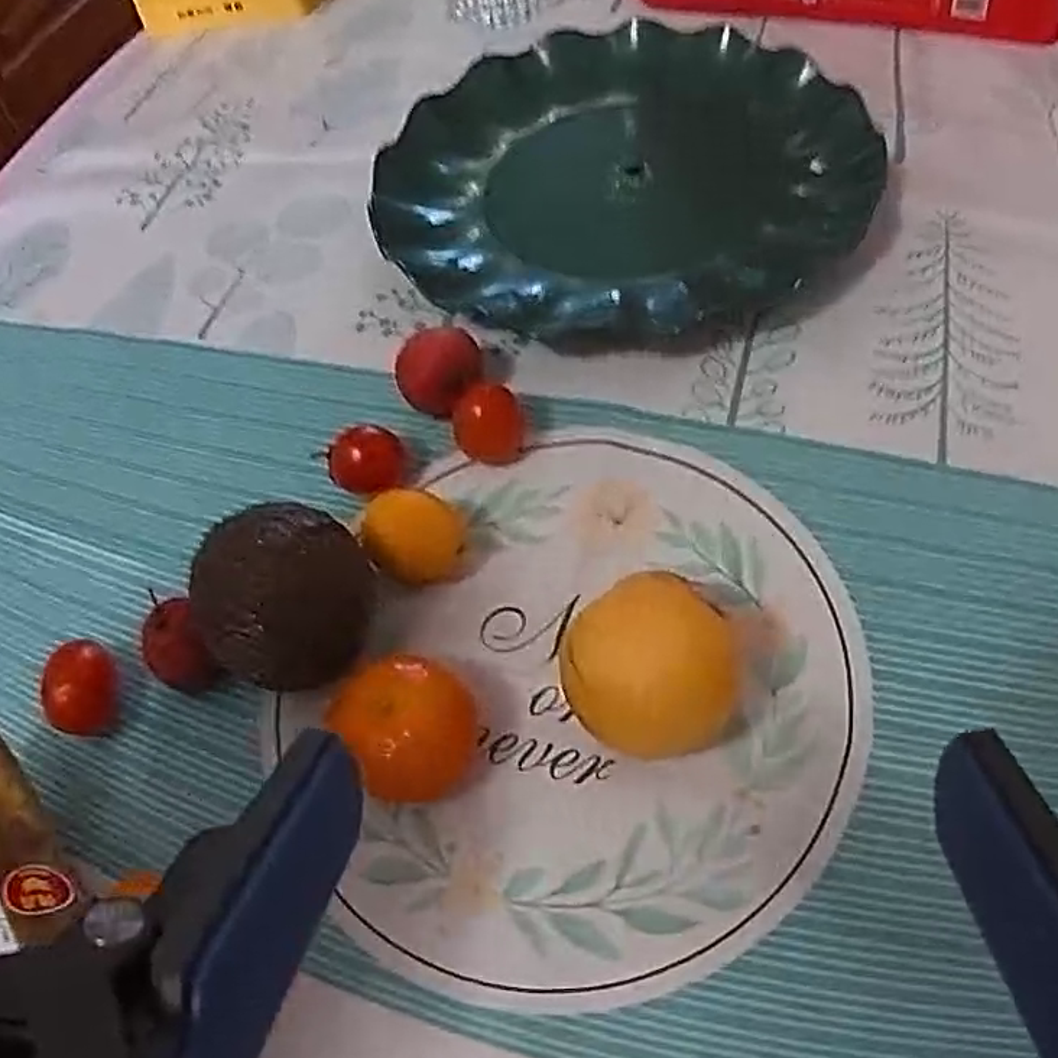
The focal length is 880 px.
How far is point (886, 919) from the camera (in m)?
0.23
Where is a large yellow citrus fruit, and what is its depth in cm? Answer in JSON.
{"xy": [648, 665], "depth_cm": 23.6}
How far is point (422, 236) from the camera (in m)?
0.38
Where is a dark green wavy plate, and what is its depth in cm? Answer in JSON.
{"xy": [641, 182], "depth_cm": 39.9}
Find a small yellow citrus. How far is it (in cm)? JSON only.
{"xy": [415, 534], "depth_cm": 28.8}
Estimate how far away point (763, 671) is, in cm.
28.0
